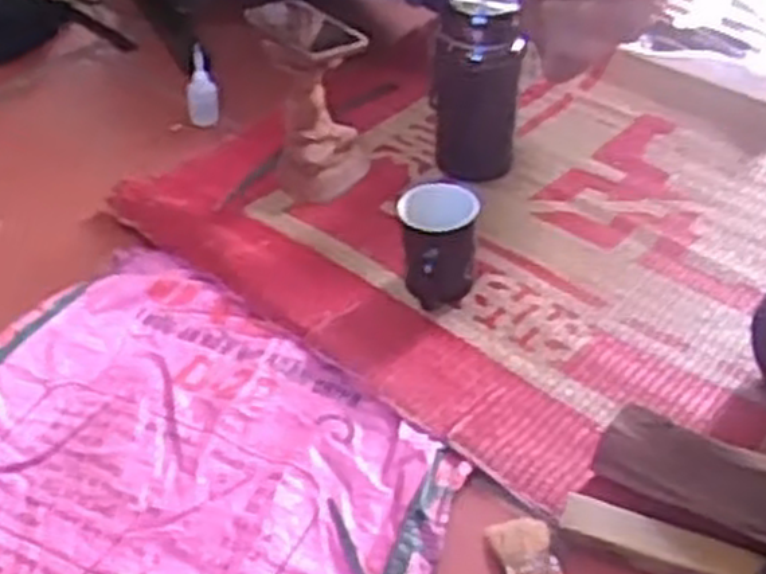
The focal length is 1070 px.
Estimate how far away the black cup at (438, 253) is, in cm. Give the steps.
Opposite edges: (435, 181), (450, 306)
Actual span ≈ 13.0 cm
Span in pixels = sqrt((450 - 435)^2 + (306 - 181)^2) = 126 px
Distance from the camera = focal length * actual span / span in pixels = 1070 * 13.0 / 126 = 110.4 cm
